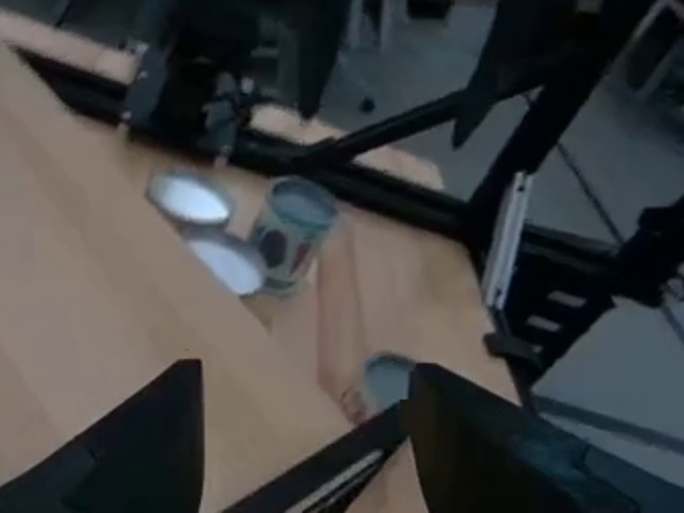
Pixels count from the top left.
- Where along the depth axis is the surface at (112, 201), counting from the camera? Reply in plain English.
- The camera is separated from the surface at (112, 201) by 13.4 inches.
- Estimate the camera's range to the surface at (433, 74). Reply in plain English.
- In this image, the depth of the surface at (433, 74) is roughly 161.4 inches.
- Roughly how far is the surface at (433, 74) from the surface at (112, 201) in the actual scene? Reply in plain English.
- Going straight from the surface at (433, 74) to the surface at (112, 201) covers 156.0 inches.
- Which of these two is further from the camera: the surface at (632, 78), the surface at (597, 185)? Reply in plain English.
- In terms of distance to the camera, between the surface at (632, 78) and the surface at (597, 185) the larger belongs to the surface at (632, 78).
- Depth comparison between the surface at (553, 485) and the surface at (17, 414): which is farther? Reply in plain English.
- Out of the surface at (553, 485) and the surface at (17, 414), the one further from the camera is the surface at (17, 414).
